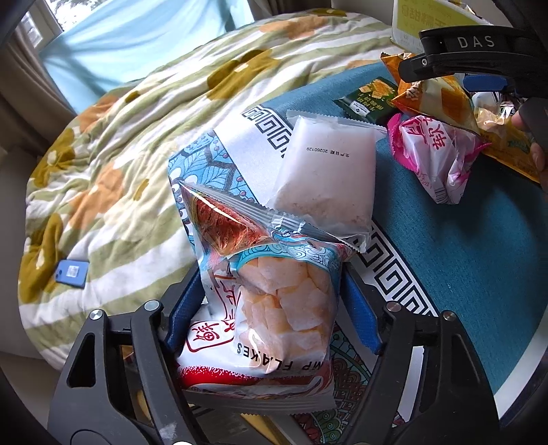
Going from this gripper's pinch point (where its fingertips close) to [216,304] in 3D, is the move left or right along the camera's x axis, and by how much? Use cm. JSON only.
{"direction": "left", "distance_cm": 2.6}

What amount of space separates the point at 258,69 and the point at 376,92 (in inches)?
19.30

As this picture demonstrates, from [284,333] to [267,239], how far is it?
41 mm

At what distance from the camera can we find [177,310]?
7.1 centimetres

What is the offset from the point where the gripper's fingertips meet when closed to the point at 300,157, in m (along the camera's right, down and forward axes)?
(0.019, -0.071, 0.010)

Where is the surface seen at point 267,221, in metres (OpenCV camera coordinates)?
(-0.003, 0.005, 0.103)

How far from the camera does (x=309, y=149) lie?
141mm

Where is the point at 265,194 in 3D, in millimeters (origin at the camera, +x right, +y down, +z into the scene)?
(-7, -14, 175)

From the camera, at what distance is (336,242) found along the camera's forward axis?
0.111 m

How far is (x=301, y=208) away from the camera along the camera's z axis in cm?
13.2

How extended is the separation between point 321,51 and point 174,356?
78.2 centimetres

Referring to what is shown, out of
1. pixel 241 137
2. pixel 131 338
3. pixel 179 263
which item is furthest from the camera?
pixel 179 263

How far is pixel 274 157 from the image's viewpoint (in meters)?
0.188

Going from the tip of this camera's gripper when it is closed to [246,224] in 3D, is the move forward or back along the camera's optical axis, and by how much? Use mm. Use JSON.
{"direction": "back", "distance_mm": 37}

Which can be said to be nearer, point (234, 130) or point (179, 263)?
point (234, 130)

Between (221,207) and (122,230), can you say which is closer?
(221,207)

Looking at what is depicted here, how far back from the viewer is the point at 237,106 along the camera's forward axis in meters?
0.498

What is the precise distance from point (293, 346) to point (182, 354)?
0.138 ft

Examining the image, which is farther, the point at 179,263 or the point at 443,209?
the point at 179,263

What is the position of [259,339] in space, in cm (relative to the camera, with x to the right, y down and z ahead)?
(-0.5, 4.6, 6.5)

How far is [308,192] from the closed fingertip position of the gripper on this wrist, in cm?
5.1

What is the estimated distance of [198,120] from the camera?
52.2 centimetres

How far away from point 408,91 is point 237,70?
60.8 cm

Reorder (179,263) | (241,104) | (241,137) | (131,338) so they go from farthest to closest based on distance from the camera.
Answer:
(241,104) > (179,263) > (241,137) > (131,338)

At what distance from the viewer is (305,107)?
0.206 metres

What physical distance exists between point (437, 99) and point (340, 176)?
121 millimetres

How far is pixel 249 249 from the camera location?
0.087m
